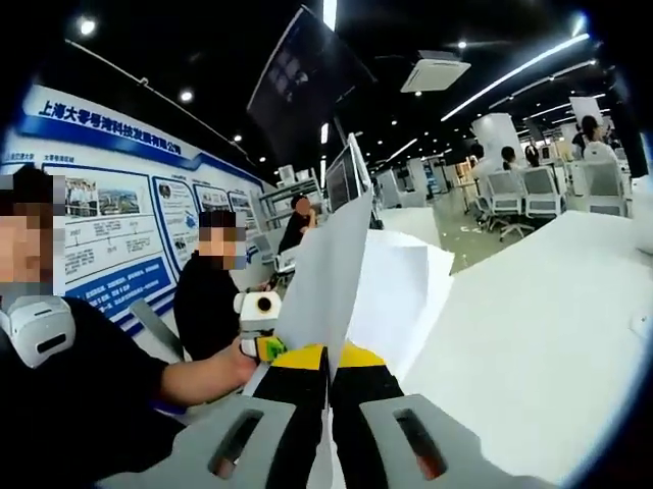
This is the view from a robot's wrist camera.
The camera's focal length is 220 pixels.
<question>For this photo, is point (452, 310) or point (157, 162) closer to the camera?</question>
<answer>point (452, 310)</answer>
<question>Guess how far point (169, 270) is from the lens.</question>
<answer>about 1.46 metres</answer>
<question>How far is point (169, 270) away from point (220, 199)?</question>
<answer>about 1.75 metres</answer>
